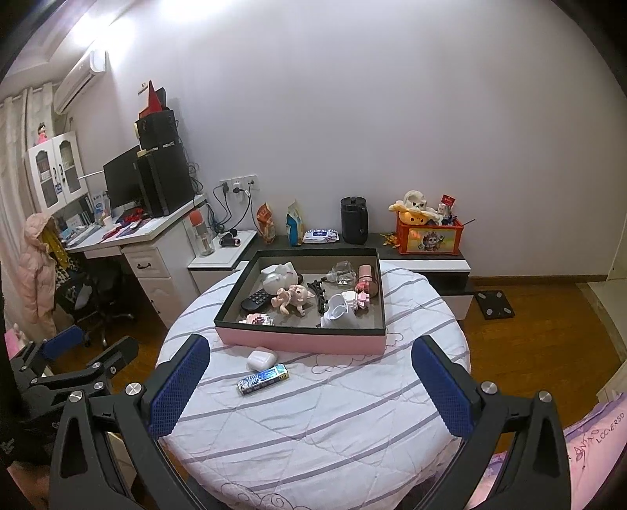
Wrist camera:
> Tell me the distance between the pink box at column 301, row 342 and the point at column 331, row 429. Answer in cm.
Approximately 14.2 cm.
> The blue gum pack at column 263, row 379 is how far from the camera? Answer in cm.
Roughly 32.8 cm from the viewpoint.
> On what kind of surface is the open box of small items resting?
A round, cloth-covered table
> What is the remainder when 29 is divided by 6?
The remainder is 5.
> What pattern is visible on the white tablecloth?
Stripes and curling scroll designs
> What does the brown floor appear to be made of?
Wood or wood-look laminate
